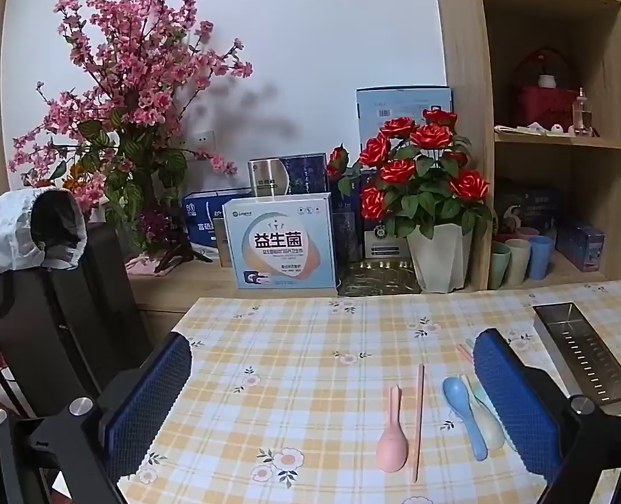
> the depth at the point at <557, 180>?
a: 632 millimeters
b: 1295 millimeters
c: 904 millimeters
c
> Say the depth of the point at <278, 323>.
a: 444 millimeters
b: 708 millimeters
b
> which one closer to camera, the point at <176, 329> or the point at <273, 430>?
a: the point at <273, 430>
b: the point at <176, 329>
a
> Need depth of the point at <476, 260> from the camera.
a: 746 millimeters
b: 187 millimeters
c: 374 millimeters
a
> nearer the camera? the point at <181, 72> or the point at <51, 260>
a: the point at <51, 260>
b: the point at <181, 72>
a
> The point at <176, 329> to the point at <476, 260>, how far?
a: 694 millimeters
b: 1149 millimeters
a
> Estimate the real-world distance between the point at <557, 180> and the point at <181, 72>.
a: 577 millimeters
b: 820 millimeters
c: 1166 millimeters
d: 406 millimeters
c
